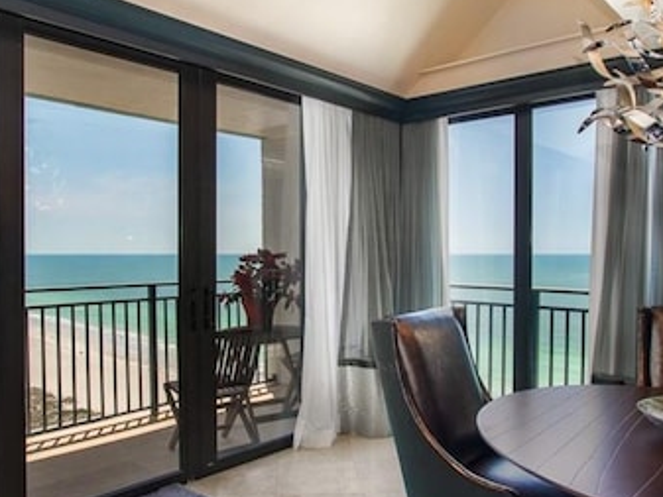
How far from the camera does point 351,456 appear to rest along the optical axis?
3494mm

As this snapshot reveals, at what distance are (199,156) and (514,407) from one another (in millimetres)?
2152

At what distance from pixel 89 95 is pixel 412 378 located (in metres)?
2.12

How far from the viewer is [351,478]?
3.15m

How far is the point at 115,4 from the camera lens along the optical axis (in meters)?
2.60

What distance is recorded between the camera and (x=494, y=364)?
4.44 metres

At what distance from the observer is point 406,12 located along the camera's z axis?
341 cm

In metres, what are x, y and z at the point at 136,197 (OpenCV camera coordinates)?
(-1.05, -0.28, 2.96)

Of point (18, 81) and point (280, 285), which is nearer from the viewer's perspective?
point (18, 81)

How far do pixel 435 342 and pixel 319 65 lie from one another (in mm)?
2158

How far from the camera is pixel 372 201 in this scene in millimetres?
4040

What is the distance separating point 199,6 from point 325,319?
6.75ft

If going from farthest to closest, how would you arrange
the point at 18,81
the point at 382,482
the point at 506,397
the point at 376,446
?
the point at 376,446 > the point at 382,482 > the point at 18,81 > the point at 506,397

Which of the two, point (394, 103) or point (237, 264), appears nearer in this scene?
point (237, 264)

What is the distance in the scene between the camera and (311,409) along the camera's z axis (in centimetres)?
367

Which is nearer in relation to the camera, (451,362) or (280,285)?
(451,362)

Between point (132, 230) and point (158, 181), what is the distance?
1.00 ft

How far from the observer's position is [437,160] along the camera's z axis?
4069mm

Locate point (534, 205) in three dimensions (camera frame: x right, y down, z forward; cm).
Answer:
(134, -29, 360)

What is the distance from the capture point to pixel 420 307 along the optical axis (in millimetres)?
4130

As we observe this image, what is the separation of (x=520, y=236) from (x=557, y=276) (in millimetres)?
369

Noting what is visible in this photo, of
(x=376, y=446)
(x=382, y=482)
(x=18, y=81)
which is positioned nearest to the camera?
(x=18, y=81)

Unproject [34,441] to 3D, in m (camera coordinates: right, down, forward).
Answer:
(-1.69, 1.10, 3.12)
